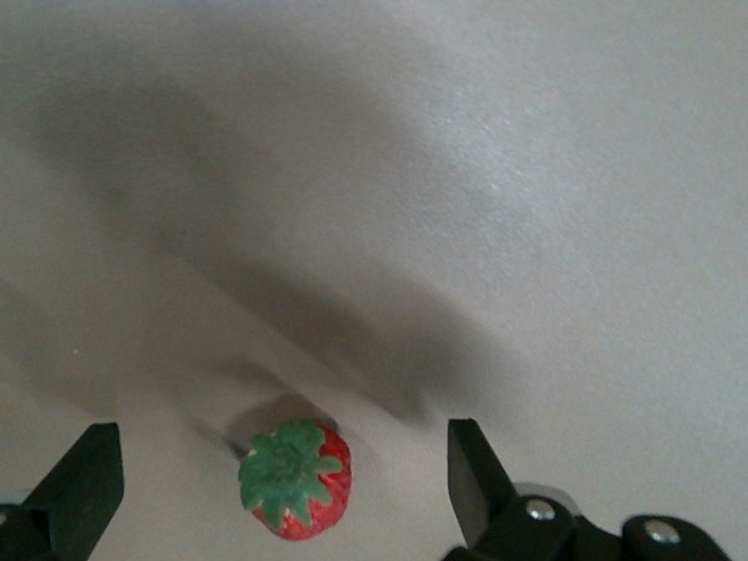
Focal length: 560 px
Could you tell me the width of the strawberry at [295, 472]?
0.030 metres

